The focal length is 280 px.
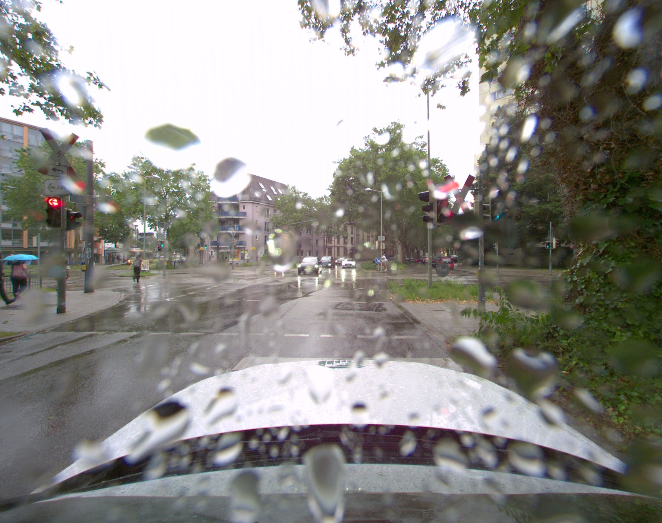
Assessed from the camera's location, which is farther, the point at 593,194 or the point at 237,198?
the point at 237,198

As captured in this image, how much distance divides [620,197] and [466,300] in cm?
2597

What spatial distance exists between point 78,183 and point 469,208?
35.1 feet

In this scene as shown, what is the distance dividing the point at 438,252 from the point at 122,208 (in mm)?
36277

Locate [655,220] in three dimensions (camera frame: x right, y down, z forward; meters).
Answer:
(25.37, -3.14, 21.33)

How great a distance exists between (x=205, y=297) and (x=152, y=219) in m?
35.8

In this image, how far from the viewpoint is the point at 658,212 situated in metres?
22.1

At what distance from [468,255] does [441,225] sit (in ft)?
138

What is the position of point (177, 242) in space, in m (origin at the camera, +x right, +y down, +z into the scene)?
(-33.29, -4.19, 61.66)

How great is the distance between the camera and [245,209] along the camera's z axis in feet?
177

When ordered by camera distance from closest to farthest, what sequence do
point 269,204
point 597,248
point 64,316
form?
point 64,316 → point 597,248 → point 269,204

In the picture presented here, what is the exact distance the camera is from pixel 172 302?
9.59 m

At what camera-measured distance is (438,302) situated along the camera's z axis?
350 inches

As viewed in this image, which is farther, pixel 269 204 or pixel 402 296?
pixel 269 204

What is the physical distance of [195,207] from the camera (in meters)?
38.7

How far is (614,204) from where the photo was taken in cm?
2282

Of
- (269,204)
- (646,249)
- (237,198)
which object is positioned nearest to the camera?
(646,249)

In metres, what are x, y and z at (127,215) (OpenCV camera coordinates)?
(-22.57, -5.08, 31.40)

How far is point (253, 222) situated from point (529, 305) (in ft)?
175

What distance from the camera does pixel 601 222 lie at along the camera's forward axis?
77.5ft

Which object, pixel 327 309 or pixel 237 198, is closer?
pixel 327 309

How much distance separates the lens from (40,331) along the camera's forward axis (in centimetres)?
610

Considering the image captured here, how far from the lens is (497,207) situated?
6.73m
